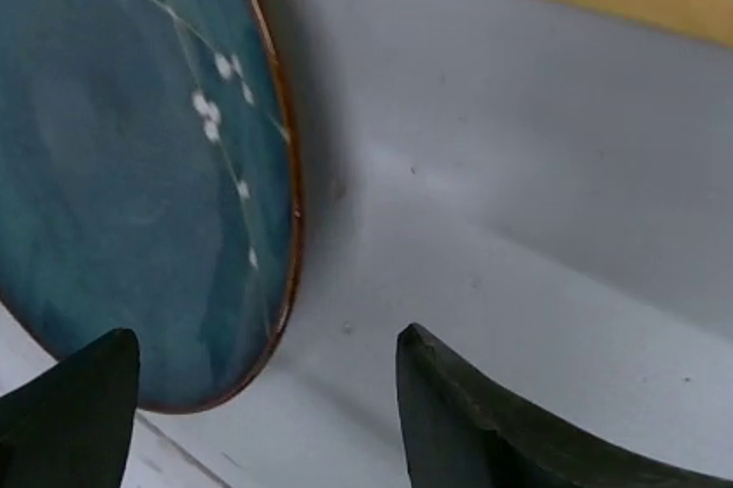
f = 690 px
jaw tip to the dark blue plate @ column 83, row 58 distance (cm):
12.0
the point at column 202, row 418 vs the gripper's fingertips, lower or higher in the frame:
lower
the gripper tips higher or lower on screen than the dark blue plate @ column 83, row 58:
lower
